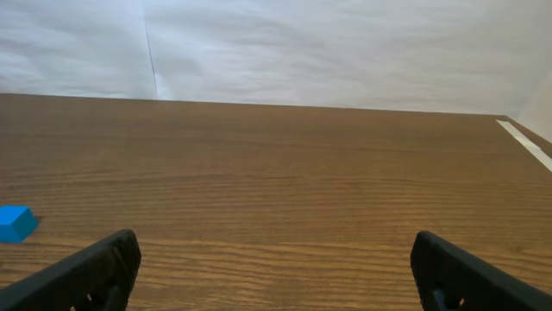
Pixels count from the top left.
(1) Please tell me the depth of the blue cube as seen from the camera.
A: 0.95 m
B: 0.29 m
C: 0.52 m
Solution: B: 0.29 m
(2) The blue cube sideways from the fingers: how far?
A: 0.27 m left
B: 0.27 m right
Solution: A: 0.27 m left
